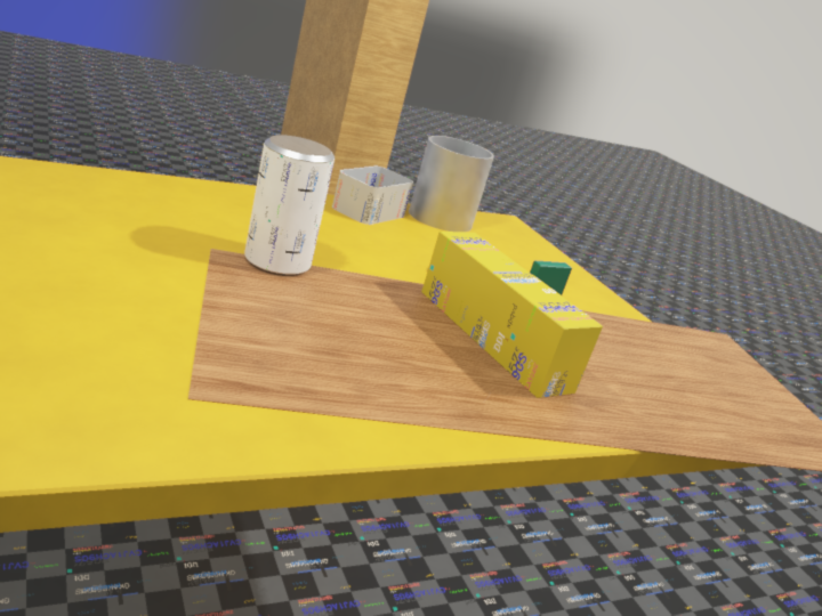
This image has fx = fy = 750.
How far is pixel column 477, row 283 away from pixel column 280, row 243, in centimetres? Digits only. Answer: 18.9
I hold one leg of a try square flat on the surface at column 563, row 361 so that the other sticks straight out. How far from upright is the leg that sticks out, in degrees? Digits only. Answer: 90
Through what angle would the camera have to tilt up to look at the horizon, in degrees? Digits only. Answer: 24
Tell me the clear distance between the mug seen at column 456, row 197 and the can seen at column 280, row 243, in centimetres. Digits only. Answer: 25.2
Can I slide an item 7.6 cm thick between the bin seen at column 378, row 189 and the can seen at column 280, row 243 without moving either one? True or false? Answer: True.
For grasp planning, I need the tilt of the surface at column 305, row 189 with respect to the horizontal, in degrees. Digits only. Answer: 90
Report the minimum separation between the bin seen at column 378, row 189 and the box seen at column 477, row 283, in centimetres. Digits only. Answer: 18.0
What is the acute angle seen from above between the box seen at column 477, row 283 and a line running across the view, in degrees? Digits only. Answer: 59
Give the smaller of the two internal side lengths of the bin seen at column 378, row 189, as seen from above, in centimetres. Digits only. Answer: 5.9
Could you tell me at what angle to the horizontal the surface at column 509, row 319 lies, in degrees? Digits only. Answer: 90
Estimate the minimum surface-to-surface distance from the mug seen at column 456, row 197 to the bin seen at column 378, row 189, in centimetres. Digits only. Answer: 1.2
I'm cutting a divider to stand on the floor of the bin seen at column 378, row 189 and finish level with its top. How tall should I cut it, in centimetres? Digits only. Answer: 4.6
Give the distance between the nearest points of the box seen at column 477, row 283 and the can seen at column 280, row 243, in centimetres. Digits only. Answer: 11.7
